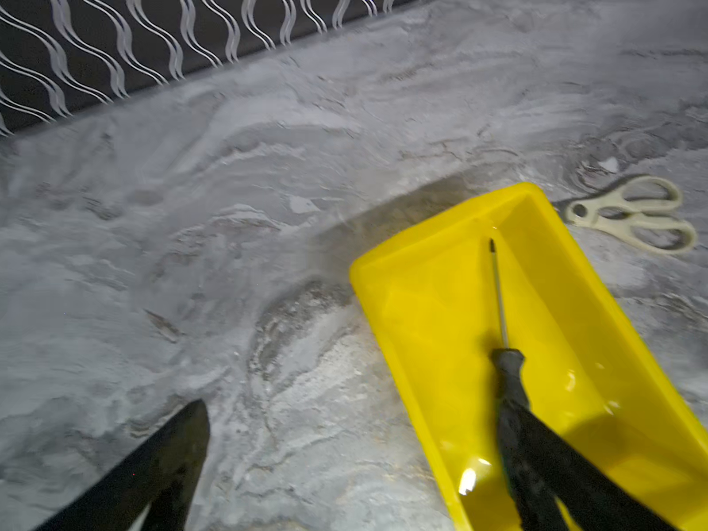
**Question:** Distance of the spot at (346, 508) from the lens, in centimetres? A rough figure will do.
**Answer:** Depth: 26 centimetres.

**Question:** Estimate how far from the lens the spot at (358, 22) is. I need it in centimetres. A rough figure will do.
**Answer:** That's 43 centimetres.

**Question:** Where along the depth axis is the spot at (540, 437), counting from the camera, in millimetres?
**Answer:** I'd estimate 76 millimetres.

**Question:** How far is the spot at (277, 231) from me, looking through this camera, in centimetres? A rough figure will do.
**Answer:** That's 33 centimetres.

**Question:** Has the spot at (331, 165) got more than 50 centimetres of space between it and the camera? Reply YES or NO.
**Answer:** NO

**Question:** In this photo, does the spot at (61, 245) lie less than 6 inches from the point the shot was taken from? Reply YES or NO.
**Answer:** NO

